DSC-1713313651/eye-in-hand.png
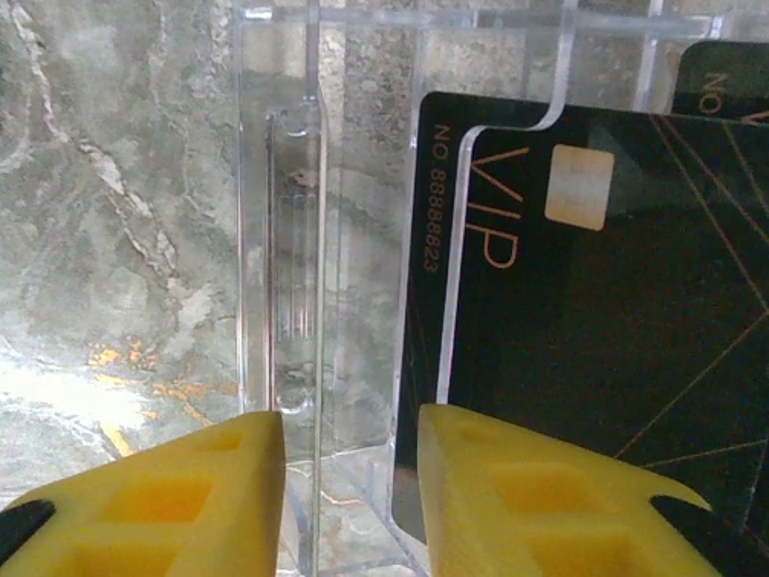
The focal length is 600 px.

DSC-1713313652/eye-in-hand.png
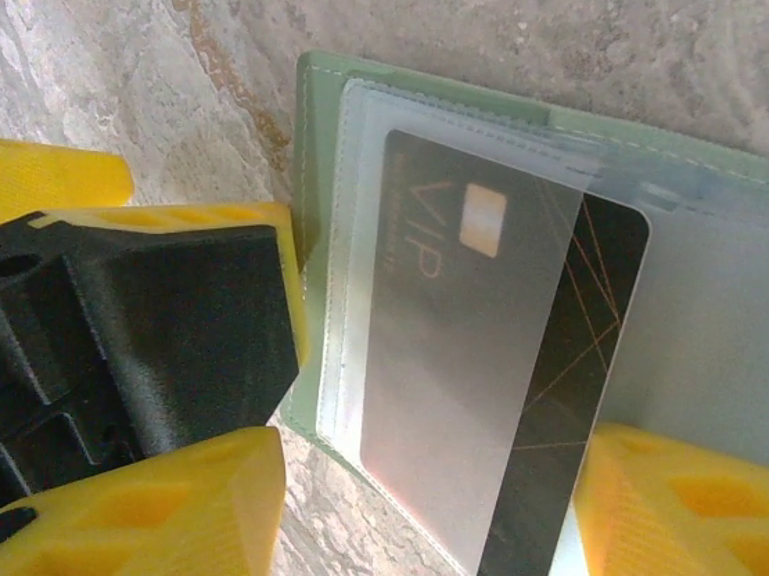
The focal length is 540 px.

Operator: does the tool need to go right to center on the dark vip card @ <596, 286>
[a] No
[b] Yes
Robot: [b]
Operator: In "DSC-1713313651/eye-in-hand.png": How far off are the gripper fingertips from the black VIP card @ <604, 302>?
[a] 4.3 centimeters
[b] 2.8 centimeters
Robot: [a]
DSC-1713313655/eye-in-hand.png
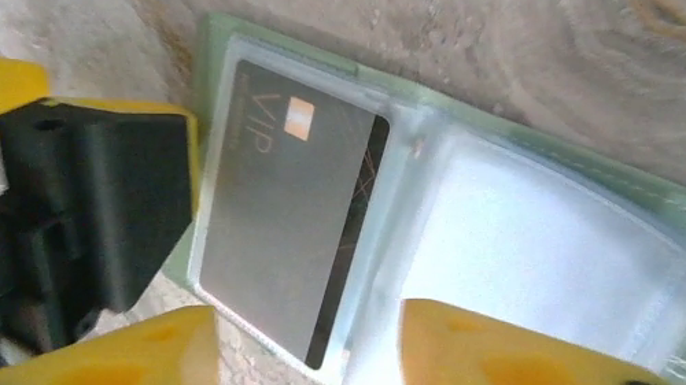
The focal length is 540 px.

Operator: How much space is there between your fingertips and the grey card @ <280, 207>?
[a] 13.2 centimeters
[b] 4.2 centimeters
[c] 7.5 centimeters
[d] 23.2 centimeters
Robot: [c]
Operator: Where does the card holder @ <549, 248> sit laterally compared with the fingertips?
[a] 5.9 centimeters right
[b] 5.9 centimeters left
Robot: [a]
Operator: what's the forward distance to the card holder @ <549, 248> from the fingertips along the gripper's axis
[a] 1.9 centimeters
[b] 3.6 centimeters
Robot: [b]
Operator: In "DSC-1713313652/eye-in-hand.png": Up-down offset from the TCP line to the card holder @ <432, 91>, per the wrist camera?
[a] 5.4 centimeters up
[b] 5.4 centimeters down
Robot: [a]
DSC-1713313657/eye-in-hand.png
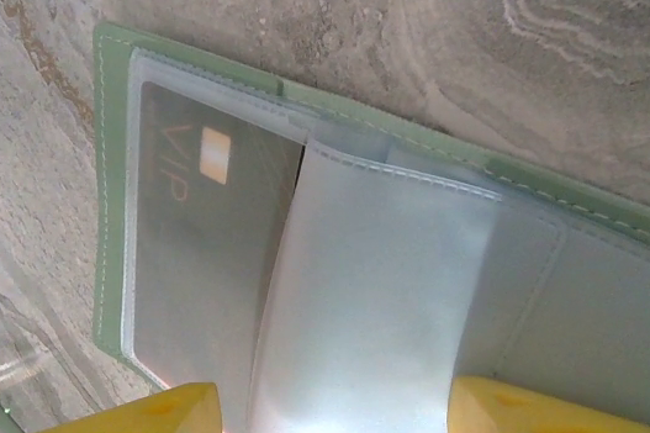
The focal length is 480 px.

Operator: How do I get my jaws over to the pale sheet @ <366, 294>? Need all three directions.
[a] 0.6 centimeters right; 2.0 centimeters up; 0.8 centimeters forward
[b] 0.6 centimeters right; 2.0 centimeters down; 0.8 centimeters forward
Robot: [a]
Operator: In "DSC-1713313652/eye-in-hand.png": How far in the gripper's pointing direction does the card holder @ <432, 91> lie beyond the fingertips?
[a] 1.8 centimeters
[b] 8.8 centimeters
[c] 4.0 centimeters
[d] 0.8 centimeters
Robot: [c]
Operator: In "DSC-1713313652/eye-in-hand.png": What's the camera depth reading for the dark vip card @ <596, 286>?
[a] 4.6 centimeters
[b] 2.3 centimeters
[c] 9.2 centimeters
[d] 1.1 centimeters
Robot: [c]
